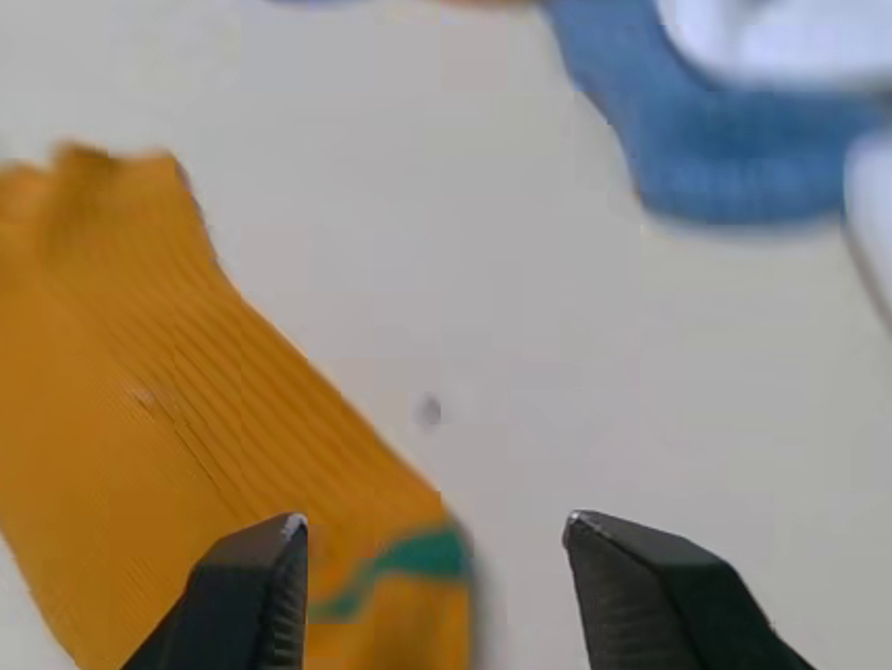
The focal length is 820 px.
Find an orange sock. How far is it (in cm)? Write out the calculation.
Position in the image: (132, 417)
Edge pixels: (41, 608), (325, 383)
Apparent size = sqrt((325 - 41)^2 + (608 - 383)^2) = 362 px
Physical size ≈ 7.1 cm
Depth = focal length * physical size / apparent size = 820 * 7.1 / 362 = 16.1 cm
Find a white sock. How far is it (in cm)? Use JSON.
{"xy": [793, 21], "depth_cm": 19.7}
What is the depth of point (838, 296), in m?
0.166
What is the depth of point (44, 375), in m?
0.181
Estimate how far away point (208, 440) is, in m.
0.165
